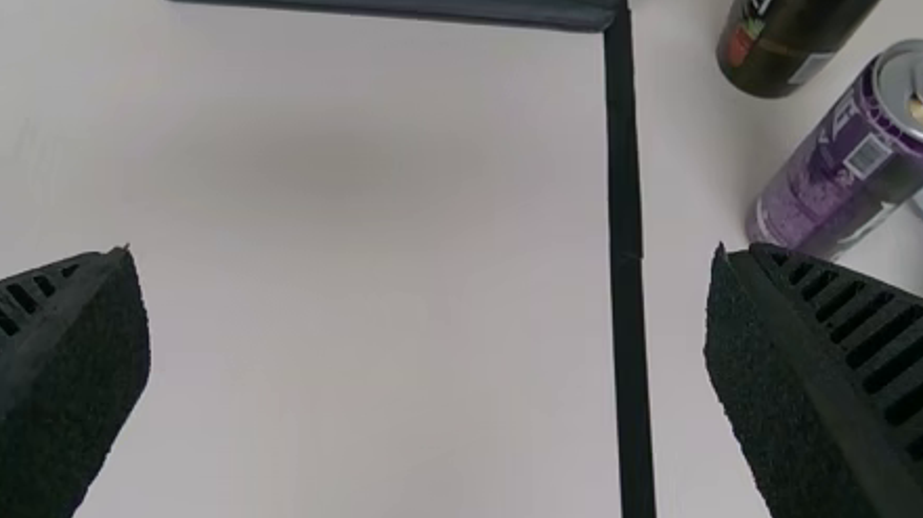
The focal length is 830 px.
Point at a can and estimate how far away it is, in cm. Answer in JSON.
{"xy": [919, 103], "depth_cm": 35.4}
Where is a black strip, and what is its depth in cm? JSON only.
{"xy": [621, 124], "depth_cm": 51.5}
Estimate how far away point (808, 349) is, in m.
0.09
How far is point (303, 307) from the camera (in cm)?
44.9
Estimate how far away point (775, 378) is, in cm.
9.0
